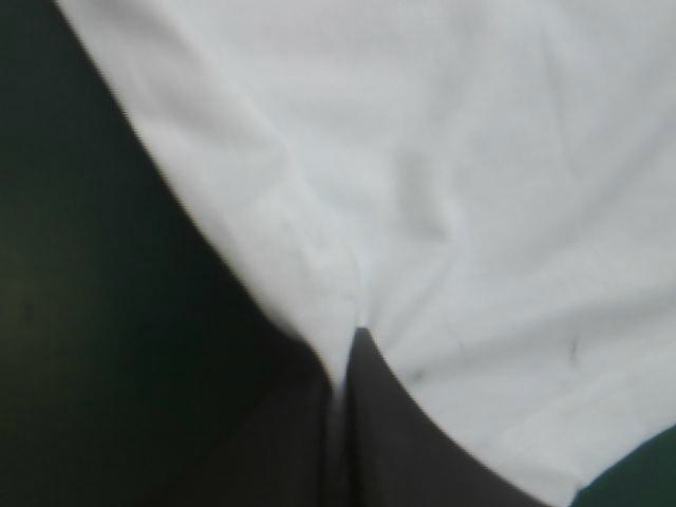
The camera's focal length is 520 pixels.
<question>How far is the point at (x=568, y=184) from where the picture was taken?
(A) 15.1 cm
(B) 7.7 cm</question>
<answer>A</answer>
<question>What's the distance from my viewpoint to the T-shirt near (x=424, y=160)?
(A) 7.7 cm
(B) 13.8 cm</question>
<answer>B</answer>
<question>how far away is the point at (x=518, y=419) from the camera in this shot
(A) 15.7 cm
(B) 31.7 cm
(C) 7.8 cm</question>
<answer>A</answer>
